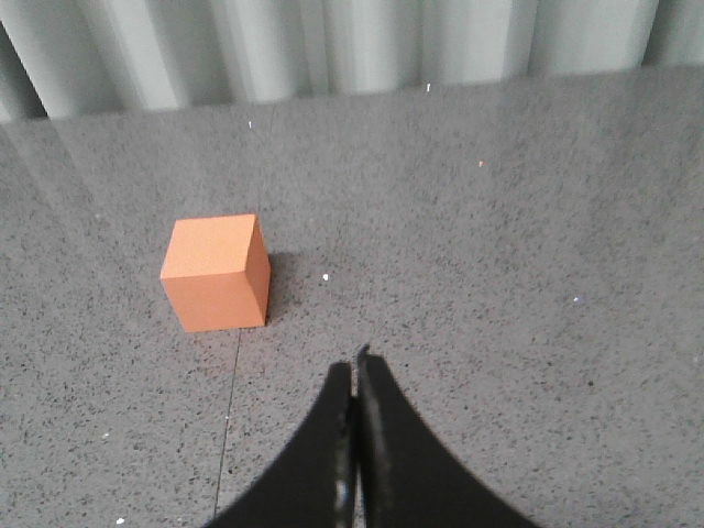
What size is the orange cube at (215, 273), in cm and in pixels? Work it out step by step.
True size ≈ 8.3 cm
Opposite edges: (211, 218), (219, 329)
Size in pixels = √((219 - 211)² + (329 - 218)²) = 111 px
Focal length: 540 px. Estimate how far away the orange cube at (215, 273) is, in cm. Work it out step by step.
Distance from the camera = focal length × true size / size in pixels = 540 × 8.3 / 111 = 40.4 cm
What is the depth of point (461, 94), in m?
0.635
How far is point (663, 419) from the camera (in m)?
0.334
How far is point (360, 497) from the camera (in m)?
0.095
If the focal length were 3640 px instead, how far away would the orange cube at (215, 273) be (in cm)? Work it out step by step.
Distance from the camera = focal length × true size / size in pixels = 3640 × 8.3 / 111 = 272.2 cm
